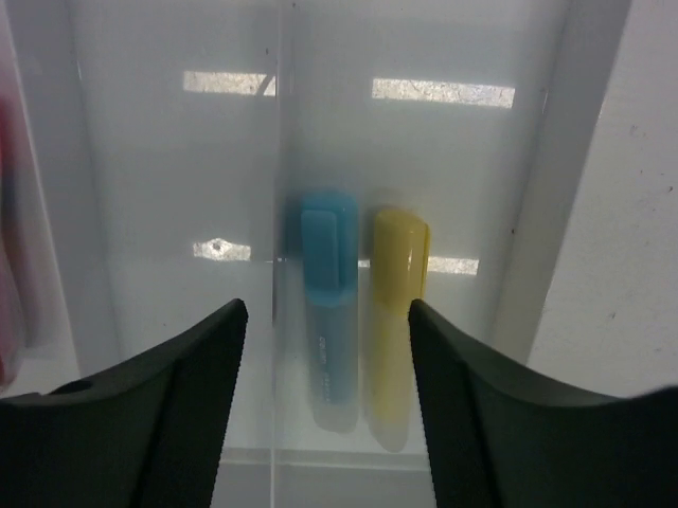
Prompt: How far is the highlighter at 398,264 from the end of the gripper fingers?
Response: about 4.3 cm

